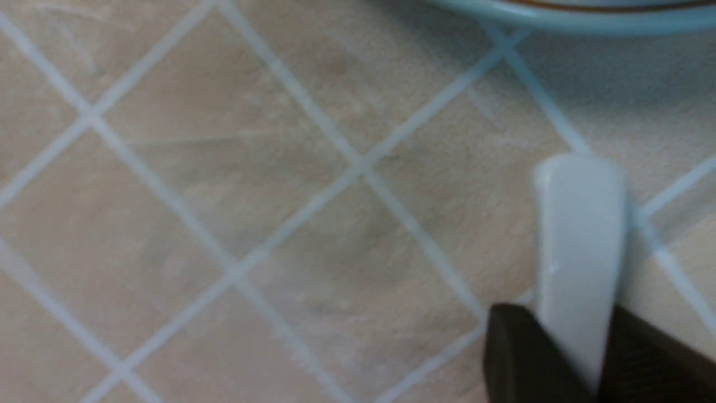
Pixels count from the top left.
> Would the surface at [271, 81] be more than 0.07 metres from the camera in this shot? Yes or no?
Yes
> Depth reading at the surface at [444, 74]?
About 0.110 metres
> How much distance separates the camera from the surface at [85, 309]?
About 0.128 metres
